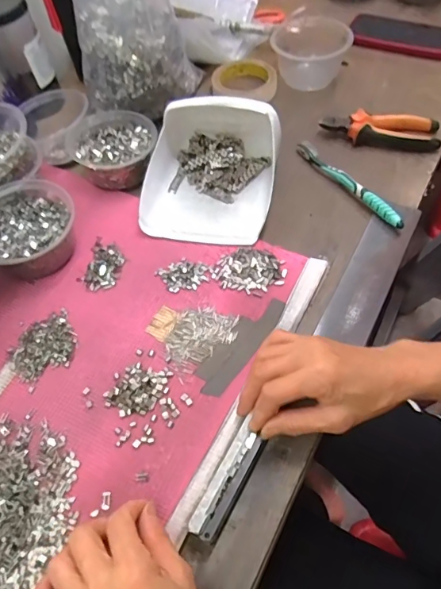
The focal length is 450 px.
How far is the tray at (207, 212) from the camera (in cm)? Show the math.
Edges: (209, 96), (209, 244)
True size across the line of sight ≈ 17.6 cm
Size in pixels = 244 - 96 = 148 px
Depth = focal length × true size / size in pixels = 450 × 17.6 / 148 = 53.5 cm
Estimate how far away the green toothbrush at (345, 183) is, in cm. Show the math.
Edges: (298, 144), (403, 226)
True size across the line of sight ≈ 16.4 cm
Size in pixels = √((403 - 298)² + (226 - 144)²) = 133 px
Depth = focal length × true size / size in pixels = 450 × 16.4 / 133 = 55.5 cm
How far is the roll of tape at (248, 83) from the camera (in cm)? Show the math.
Edges: (212, 73), (277, 82)
True size across the line of sight ≈ 10.1 cm
Size in pixels = √((277 - 212)² + (82 - 73)²) = 66 px
Depth = focal length × true size / size in pixels = 450 × 10.1 / 66 = 68.9 cm
